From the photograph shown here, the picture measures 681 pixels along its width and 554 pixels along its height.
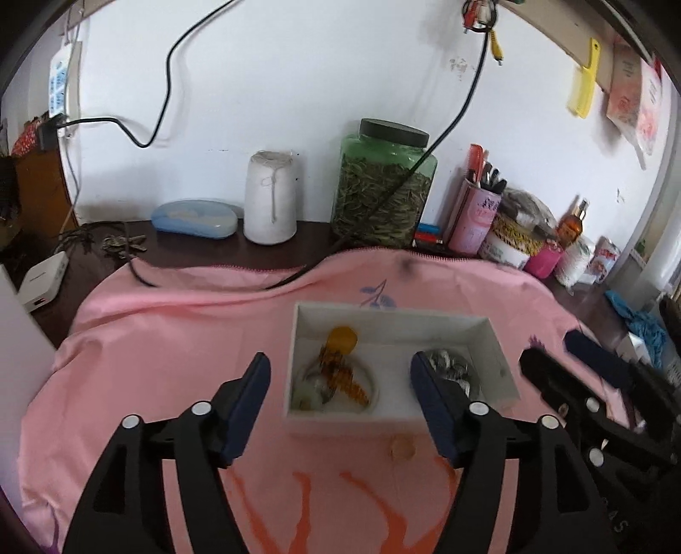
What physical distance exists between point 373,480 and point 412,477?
31 mm

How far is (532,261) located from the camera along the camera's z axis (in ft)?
1.248

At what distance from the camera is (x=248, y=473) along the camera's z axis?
0.468 ft

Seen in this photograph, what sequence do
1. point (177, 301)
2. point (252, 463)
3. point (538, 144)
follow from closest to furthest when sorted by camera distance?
point (252, 463)
point (177, 301)
point (538, 144)

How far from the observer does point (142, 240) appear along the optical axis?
31.6 cm

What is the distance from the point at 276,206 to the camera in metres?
0.308

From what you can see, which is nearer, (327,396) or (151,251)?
(327,396)

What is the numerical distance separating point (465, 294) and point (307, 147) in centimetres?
29.0

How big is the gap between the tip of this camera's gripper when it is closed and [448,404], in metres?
0.064

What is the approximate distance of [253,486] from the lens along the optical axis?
136 millimetres

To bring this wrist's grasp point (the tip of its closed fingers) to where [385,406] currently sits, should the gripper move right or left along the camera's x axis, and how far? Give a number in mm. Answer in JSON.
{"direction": "right", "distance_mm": 36}

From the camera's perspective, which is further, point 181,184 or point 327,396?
point 181,184

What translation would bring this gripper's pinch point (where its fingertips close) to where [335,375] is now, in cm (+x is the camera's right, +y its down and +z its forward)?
(-0.4, 2.9, 5.9)

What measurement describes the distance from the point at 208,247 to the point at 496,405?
37.4 centimetres

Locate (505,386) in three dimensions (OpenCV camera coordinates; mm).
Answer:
(143, 84, 185)

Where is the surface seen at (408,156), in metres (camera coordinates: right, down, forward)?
(0.076, -0.151, 0.262)

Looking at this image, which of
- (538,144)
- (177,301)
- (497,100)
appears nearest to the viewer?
(177,301)

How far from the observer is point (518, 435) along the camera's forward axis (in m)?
0.060

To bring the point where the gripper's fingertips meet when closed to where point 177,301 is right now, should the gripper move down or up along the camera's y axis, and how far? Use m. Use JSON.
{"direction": "up", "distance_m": 0.024}

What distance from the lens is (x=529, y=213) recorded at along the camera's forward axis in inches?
12.42

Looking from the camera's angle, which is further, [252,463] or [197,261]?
[197,261]

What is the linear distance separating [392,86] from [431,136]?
0.093m

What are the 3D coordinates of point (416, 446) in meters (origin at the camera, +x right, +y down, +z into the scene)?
(0.059, 0.124, 0.175)

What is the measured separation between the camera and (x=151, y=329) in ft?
0.683

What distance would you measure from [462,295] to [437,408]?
265 millimetres

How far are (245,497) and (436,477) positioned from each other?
142 millimetres

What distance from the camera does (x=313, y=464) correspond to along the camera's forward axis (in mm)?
157
